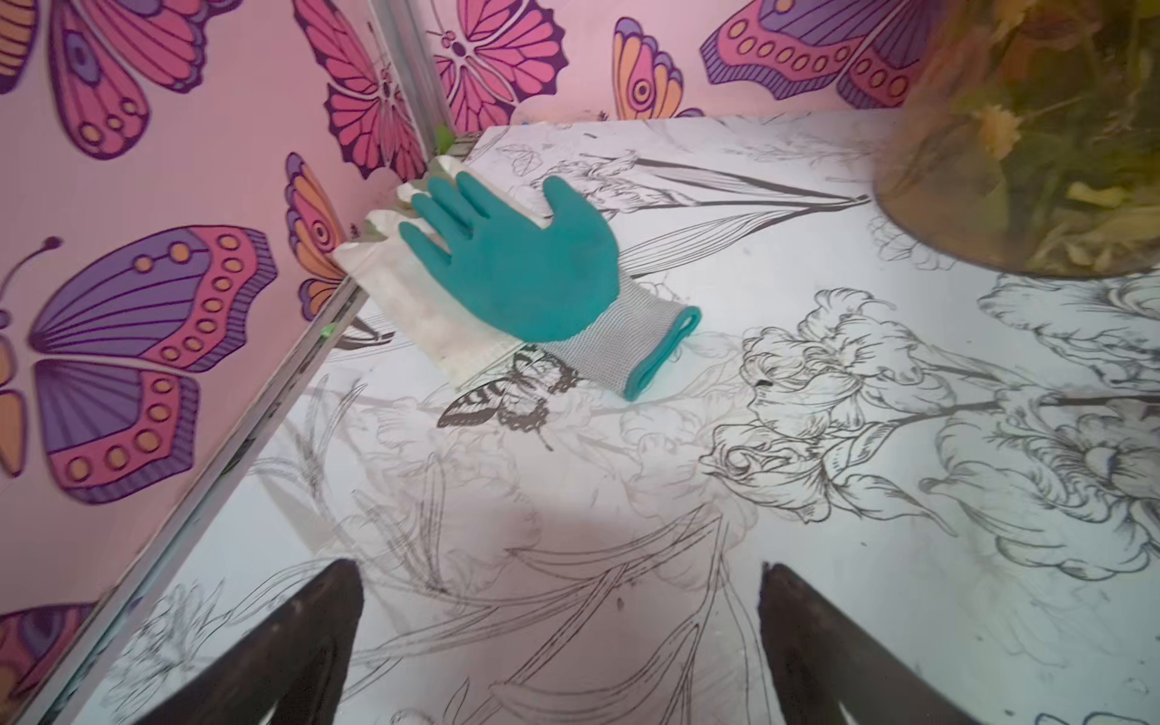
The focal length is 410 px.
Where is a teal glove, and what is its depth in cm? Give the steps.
Position in the image: (541, 283)
Edges: (497, 328), (598, 212)
Size in pixels = √((598 − 497)² + (328 − 212)²) = 154 px
Actual size ≈ 10.0 cm
Distance = focal length × actual size ÷ size in pixels = 410 × 10.0 ÷ 154 = 26.6 cm
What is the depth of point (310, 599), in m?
0.08
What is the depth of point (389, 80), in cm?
41.9
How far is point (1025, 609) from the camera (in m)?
0.14
